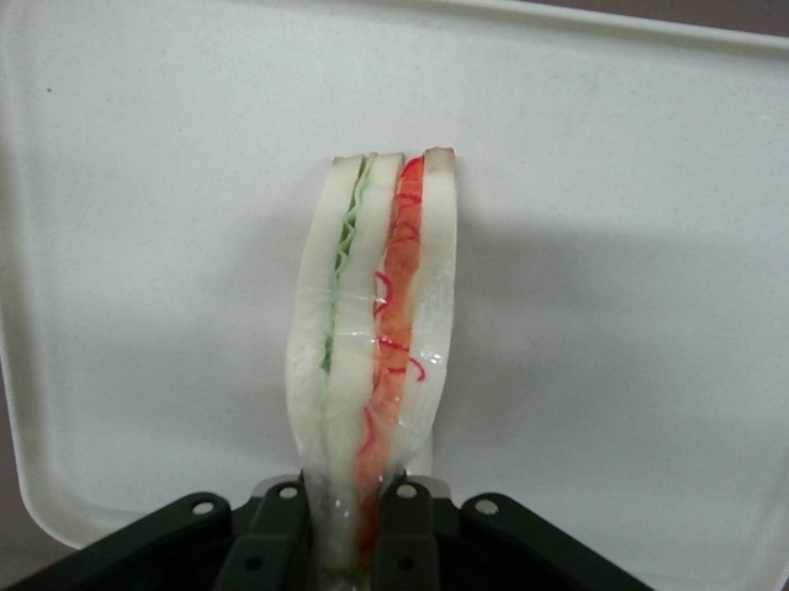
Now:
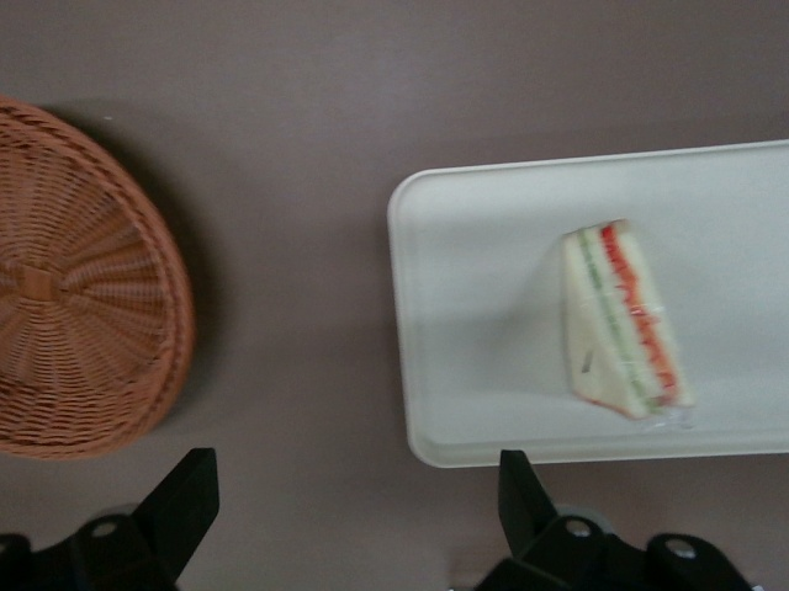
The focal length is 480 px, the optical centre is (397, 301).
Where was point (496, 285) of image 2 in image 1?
[197, 234]
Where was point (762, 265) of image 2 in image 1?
[691, 299]
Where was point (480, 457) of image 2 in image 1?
hidden
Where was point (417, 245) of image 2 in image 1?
[39, 118]
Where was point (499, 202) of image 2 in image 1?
[209, 61]
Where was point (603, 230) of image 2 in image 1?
[406, 165]
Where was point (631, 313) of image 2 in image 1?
[380, 336]
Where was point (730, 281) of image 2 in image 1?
[631, 317]
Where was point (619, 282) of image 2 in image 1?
[386, 266]
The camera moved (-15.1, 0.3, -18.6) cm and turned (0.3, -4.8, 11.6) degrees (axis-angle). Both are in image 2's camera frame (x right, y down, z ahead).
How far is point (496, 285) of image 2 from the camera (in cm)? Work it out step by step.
Match in image 1: (197, 234)
Lens distortion: small
With the camera's turn undone = (197, 234) rotated by (-0.3, 4.8, -11.6) degrees = (234, 275)
Shift in x = 234 − 496 = -262 px
Pixels from centre = 234 − 397 = -163 px
Depth = (focal length × move right − pixels from centre × move ahead) / shift = (480 × (-15.1) − (-163) × (-18.6)) / (-262) = (-7248 − 3031.8) / (-262) = -10279.8 / (-262) = 39.2 cm
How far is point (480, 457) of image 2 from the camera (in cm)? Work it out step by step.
Match in image 1: hidden, so can't triangulate
Estimated depth ≈ 43.8 cm
